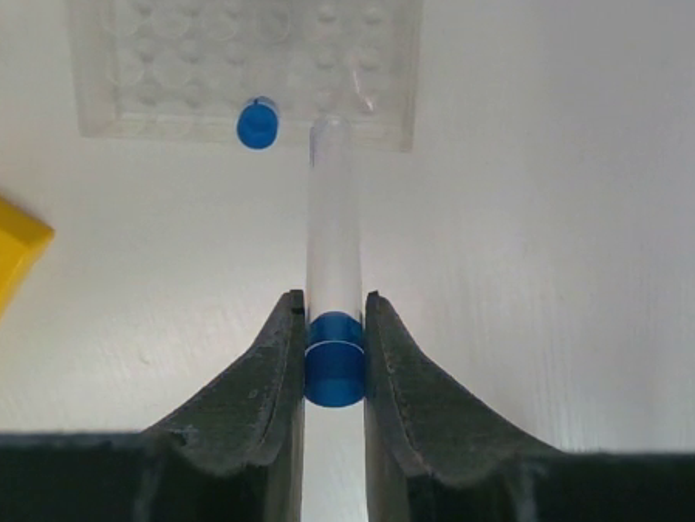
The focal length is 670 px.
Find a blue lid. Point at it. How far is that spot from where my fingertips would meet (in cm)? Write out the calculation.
Where the fingertips would meet: at (337, 305), depth ≈ 14.9 cm
Blue lid: at (259, 120), depth ≈ 20.7 cm
Forward = object depth - fingertip depth = 20.7 - 14.9 = 5.8 cm
Right of the fingertips ≈ -2.5 cm
Down from the fingertips ≈ -5.1 cm
Straight-line distance = sqrt(forward^2 + right^2 + down^2) = sqrt(5.8^2 + (-2.5)^2 + (-5.1)^2) = 8.1 cm
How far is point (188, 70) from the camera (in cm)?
28.8
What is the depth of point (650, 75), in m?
0.284
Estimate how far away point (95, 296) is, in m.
0.331
